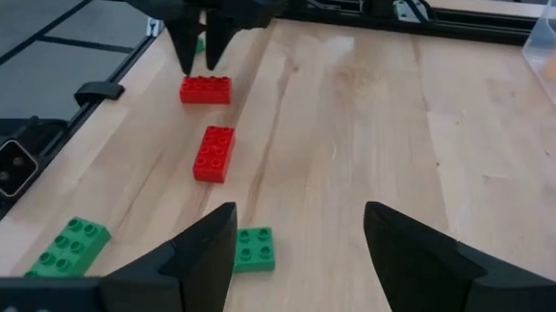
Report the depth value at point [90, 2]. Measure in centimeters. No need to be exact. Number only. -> 256
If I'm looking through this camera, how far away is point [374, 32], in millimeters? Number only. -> 543
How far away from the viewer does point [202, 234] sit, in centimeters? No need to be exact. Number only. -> 8
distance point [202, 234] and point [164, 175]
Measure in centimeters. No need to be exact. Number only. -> 27
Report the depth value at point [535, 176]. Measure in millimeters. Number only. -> 343
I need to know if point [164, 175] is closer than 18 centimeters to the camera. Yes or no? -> No
